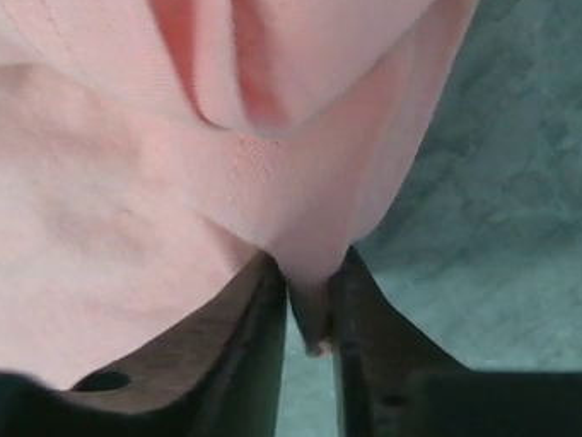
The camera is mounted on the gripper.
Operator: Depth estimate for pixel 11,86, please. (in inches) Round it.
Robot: 6 inches from the camera.
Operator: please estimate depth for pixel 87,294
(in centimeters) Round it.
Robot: Close to 17 centimeters.
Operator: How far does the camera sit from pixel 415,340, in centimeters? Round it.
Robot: That's 9 centimeters.
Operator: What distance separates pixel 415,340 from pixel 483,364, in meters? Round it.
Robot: Around 0.08 meters.
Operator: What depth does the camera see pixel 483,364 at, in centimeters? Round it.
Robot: Depth: 16 centimeters.
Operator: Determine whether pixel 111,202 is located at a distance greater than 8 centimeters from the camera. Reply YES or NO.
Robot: YES.
